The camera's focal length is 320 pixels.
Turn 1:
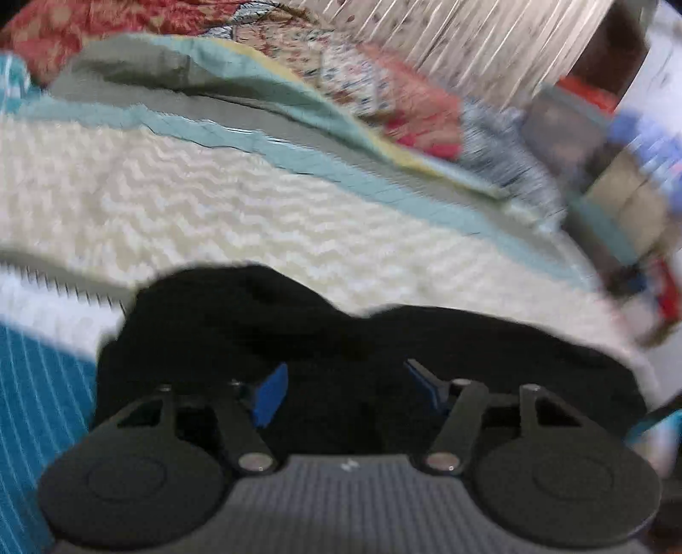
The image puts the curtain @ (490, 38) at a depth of 968 mm.
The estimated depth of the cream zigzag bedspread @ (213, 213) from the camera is 262 mm.
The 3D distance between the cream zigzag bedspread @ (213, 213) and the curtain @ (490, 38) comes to 1485 mm.
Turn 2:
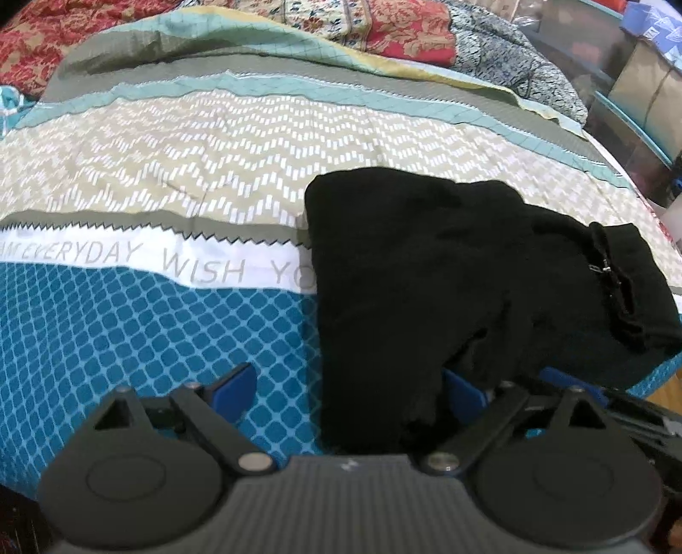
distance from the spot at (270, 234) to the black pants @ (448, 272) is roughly 133 mm
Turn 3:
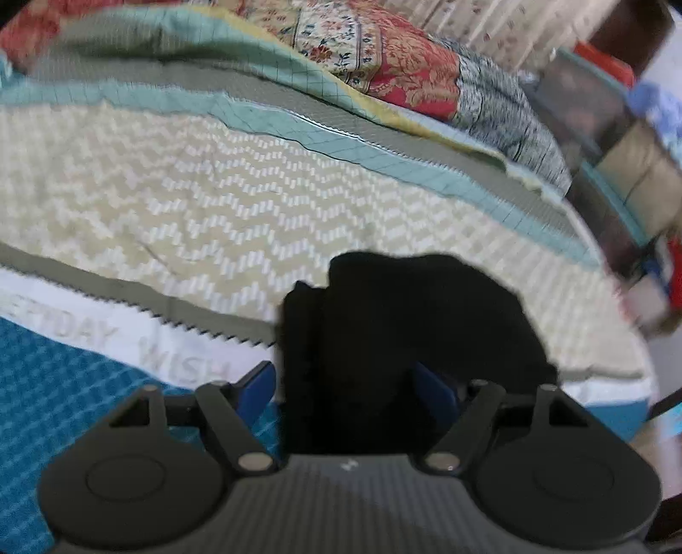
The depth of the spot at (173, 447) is 57 mm.
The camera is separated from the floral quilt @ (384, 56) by 497 mm.
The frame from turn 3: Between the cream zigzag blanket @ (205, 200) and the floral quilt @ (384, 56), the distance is 496 mm.
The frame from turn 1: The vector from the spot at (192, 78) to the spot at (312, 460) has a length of 634 mm.
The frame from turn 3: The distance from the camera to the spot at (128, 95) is 308 mm.
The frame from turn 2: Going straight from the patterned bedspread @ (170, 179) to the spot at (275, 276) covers 139 mm.
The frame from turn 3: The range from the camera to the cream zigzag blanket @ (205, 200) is 256 mm.
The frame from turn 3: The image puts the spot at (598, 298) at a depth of 505 mm.
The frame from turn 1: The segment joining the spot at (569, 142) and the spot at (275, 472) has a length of 1495 mm.
